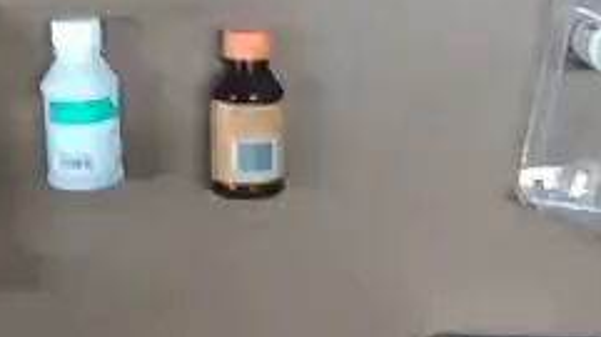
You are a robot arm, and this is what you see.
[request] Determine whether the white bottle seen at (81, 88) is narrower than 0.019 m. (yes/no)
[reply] no
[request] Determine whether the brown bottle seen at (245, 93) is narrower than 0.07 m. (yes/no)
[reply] yes
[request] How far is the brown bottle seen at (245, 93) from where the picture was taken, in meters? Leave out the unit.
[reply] 0.56
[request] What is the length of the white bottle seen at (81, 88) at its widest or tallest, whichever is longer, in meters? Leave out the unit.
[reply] 0.10
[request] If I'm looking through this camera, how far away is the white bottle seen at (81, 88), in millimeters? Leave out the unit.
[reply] 558
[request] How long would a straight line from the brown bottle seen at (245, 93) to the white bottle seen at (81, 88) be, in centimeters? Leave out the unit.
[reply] 9
